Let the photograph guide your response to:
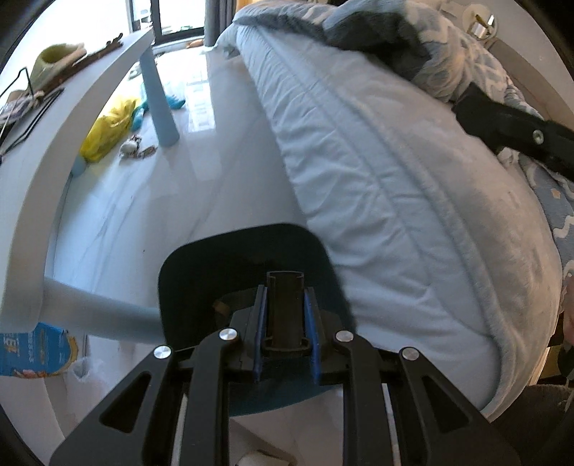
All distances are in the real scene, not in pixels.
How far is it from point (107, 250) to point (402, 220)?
0.717 m

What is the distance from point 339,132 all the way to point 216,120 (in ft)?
2.325

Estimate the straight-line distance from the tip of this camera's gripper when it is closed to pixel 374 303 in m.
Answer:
0.130

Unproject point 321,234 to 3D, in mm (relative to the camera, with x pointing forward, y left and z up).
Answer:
(321, -54, 5)

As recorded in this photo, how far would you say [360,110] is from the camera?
0.673ft

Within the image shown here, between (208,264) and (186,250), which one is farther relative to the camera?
(208,264)

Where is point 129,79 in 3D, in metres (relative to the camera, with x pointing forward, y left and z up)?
(0.933, 1.079, 1.105)

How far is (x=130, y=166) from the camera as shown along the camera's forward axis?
62.9cm

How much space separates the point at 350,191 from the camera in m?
0.240

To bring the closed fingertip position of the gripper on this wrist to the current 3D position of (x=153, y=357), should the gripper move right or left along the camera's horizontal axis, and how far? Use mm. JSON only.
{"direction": "left", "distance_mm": 46}

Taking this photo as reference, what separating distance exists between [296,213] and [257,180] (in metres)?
0.160

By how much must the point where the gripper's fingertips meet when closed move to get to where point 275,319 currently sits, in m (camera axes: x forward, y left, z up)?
(-0.031, 0.004, -0.004)

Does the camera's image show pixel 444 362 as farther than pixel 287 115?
No

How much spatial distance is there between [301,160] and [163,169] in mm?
532

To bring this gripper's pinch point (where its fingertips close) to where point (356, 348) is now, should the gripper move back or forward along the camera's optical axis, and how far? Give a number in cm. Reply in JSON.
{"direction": "back", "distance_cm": 6.1}

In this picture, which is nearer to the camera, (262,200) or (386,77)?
(386,77)

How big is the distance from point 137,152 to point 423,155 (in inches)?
34.58

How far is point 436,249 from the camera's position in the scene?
6.05 inches

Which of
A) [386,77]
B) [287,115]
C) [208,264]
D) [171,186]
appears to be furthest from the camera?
[171,186]

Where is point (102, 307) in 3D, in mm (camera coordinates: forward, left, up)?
(188, 221, -85)

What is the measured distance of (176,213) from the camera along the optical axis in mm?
581

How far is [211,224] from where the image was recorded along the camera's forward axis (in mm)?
580

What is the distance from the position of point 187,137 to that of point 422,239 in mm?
826

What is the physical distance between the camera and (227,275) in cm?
40.2

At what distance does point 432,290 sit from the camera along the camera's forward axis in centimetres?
15.7

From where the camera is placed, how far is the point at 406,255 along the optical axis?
180 millimetres

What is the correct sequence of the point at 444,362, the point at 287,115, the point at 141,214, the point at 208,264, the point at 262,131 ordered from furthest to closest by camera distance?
the point at 262,131, the point at 141,214, the point at 287,115, the point at 208,264, the point at 444,362
